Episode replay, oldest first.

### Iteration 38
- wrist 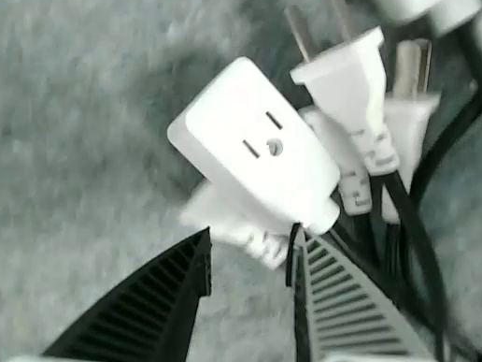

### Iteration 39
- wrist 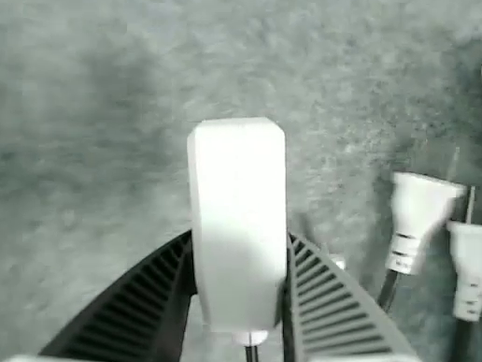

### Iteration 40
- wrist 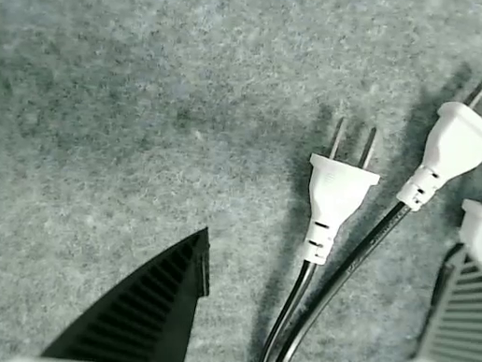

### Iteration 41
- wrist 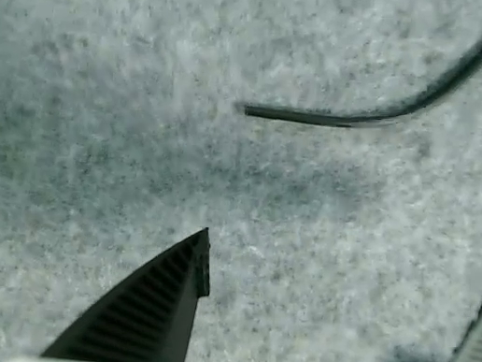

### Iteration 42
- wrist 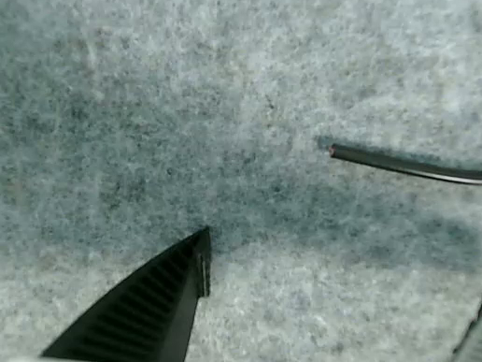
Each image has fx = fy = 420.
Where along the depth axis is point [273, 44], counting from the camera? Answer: 10.3 cm
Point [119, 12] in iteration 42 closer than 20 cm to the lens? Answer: yep
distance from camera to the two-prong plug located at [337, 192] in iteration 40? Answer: 14.8 cm
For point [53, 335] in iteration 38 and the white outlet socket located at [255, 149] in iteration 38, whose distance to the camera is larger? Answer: point [53, 335] in iteration 38
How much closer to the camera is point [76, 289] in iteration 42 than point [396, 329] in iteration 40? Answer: 4.8 cm
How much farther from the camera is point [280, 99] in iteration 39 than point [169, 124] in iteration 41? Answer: 2.6 cm
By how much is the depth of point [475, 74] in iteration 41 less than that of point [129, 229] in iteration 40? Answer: 2.3 cm
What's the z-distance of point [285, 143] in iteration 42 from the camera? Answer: 10.9 cm
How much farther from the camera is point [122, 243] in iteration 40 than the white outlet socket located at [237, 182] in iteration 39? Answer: 5.9 cm
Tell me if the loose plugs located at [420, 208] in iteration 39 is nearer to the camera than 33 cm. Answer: yep
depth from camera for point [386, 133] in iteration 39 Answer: 17.0 cm
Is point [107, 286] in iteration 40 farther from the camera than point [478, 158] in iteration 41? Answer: yep
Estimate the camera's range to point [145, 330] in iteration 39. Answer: 9.1 cm
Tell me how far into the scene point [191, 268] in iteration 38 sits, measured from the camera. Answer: 11.4 cm
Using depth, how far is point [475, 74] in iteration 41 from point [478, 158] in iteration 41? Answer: 2.7 cm
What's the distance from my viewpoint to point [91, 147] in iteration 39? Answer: 17.3 cm
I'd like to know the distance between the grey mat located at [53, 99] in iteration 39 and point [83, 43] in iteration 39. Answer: 2.6 cm
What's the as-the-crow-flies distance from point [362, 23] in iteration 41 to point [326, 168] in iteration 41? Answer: 4.7 cm
